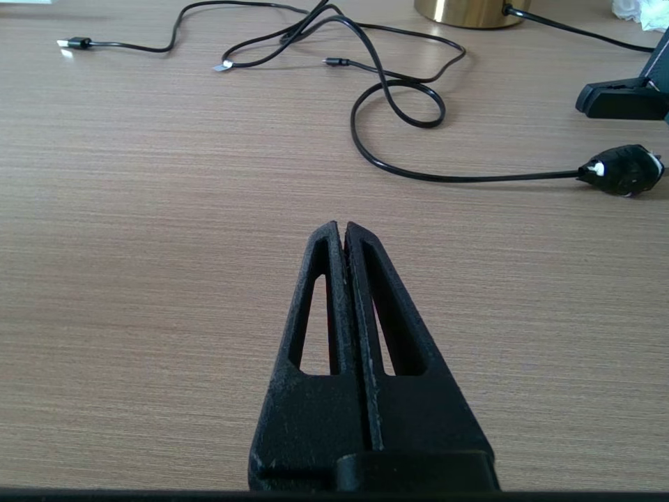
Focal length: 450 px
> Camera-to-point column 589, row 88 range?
36.1cm
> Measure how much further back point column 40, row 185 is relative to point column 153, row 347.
8.0cm
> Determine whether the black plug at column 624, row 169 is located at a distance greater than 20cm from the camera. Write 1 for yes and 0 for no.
1
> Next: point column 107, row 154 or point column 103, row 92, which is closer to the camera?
point column 107, row 154
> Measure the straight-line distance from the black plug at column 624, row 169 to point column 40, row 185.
38.4cm
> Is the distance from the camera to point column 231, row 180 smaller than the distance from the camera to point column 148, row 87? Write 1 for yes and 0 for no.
1
